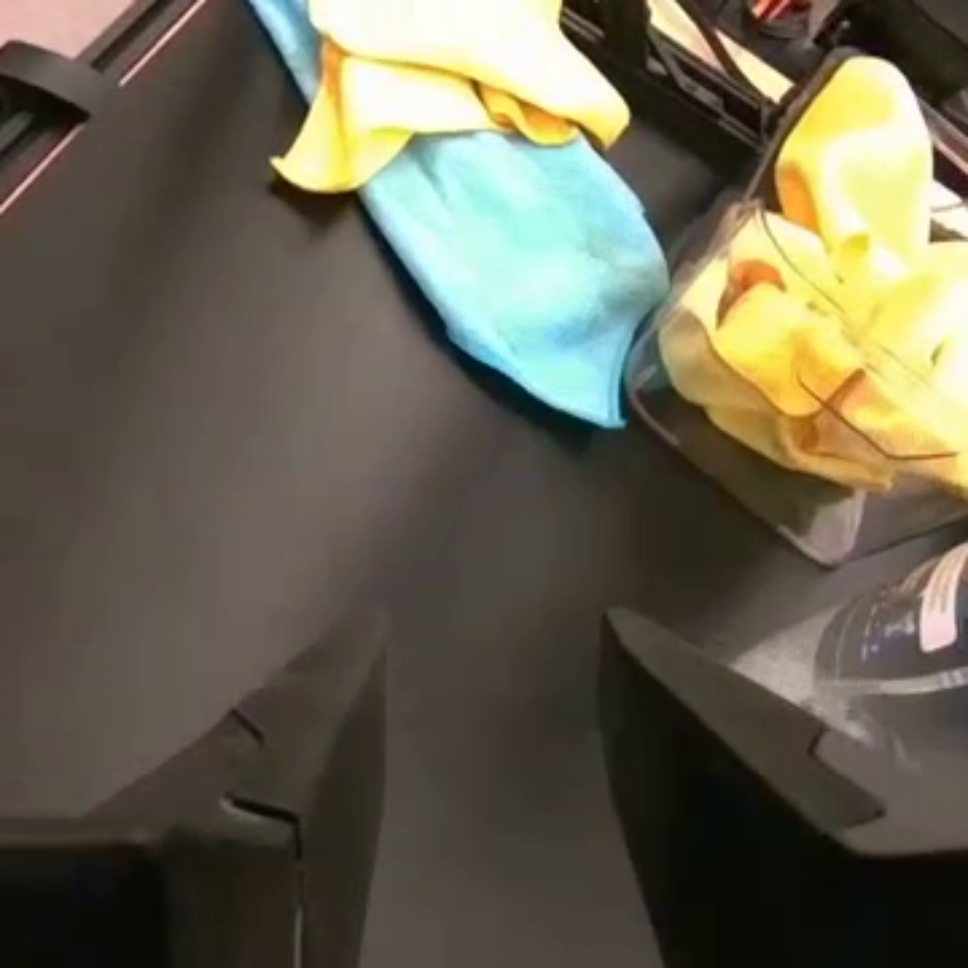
Is the blue towel at (512, 224) to the left of the fingers? (yes/no)
No.
Quick check: is the yellow cloth at (442, 65) within 500 mm of the fingertips on the gripper, as the crow flies? (yes/no)
Yes.
Up or down in the image: which way must the blue towel at (512, 224) move to reach the yellow cloth at (442, 65)?
Up.
